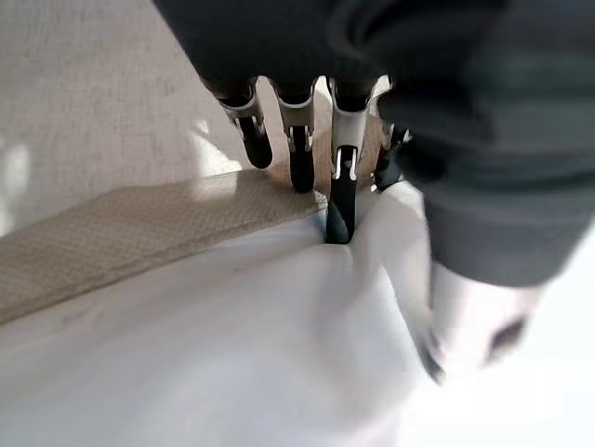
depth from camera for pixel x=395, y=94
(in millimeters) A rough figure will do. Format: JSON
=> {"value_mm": 63}
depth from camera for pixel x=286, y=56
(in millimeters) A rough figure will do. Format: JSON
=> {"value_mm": 74}
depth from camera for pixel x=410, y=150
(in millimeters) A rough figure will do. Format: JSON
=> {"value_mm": 71}
